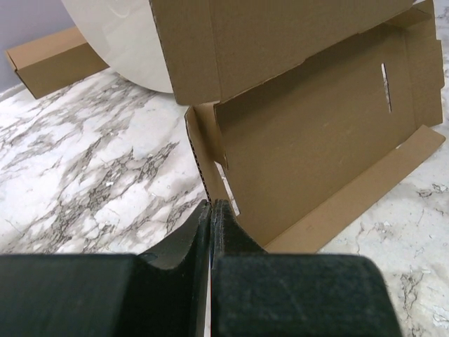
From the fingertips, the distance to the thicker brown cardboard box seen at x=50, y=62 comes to 42 centimetres.
